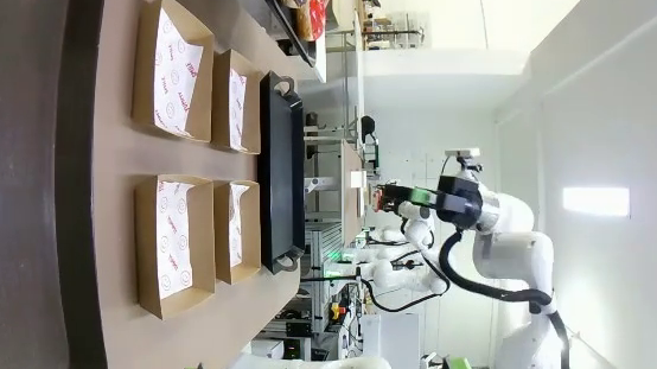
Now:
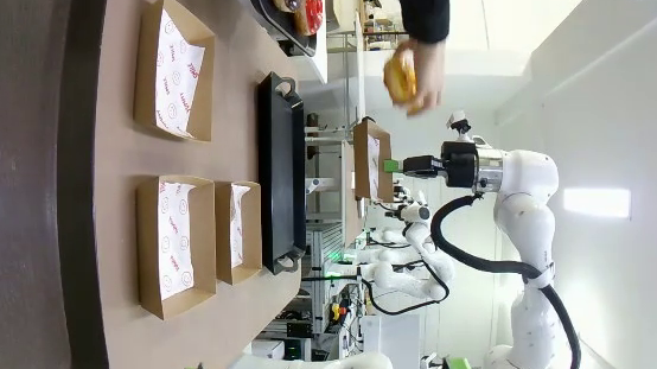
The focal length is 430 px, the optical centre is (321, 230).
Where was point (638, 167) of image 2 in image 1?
[638, 166]
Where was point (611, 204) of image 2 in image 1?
[610, 203]
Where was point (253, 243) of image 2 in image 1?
[252, 243]
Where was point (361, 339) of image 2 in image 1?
[360, 339]
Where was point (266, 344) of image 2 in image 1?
[265, 344]
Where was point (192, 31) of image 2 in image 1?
[191, 30]
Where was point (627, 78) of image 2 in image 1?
[627, 77]
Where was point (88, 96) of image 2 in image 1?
[86, 95]
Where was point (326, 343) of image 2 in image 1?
[326, 342]
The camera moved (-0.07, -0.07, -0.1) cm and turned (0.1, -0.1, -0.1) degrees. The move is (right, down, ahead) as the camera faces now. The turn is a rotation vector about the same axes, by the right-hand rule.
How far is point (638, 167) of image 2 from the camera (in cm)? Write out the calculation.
In image 1: (638, 166)
Lens distortion: too large to triangulate
Depth ≈ 210.6 cm
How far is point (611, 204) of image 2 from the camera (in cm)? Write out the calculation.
In image 1: (610, 203)
Lens distortion: too large to triangulate
Depth ≈ 246.3 cm
